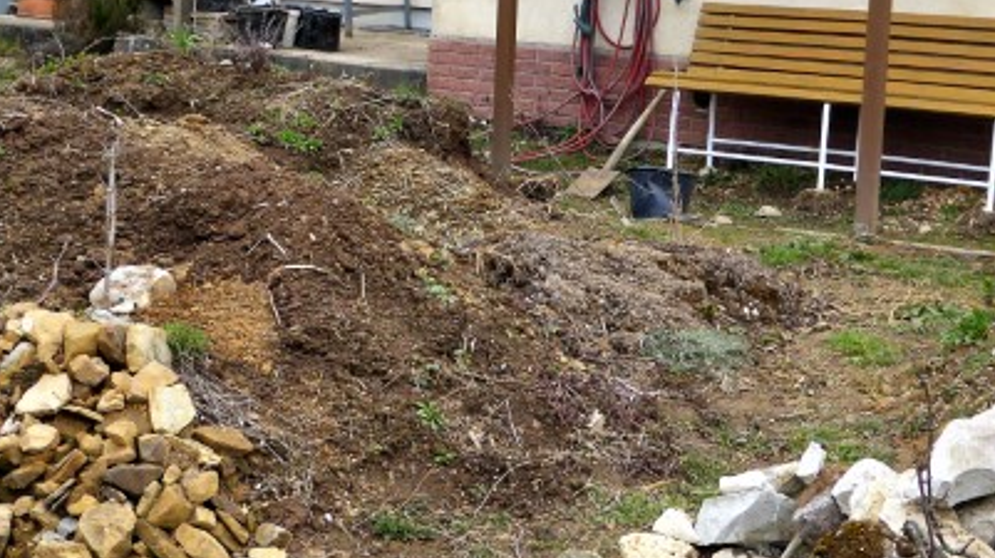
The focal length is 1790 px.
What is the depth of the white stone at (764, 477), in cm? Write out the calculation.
Edges: (718, 489), (796, 476)
Real size ≈ 19.8 cm
Apparent size = sqrt((796 - 718)^2 + (489 - 476)^2) = 79 px
Depth = focal length * real size / apparent size = 1790 * 19.8 / 79 = 448.6 cm
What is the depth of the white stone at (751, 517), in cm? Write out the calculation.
Edges: (695, 518), (793, 518)
Real size ≈ 23.2 cm
Apparent size = 793 - 695 = 98 px
Depth = focal length * real size / apparent size = 1790 * 23.2 / 98 = 423.8 cm
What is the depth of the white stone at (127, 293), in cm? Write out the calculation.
Edges: (89, 292), (176, 292)
Real size ≈ 29.5 cm
Apparent size = 176 - 89 = 87 px
Depth = focal length * real size / apparent size = 1790 * 29.5 / 87 = 607.0 cm
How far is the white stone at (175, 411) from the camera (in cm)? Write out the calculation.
Edges: (175, 382), (175, 435)
Real size ≈ 15.3 cm
Apparent size = 435 - 382 = 53 px
Depth = focal length * real size / apparent size = 1790 * 15.3 / 53 = 516.7 cm
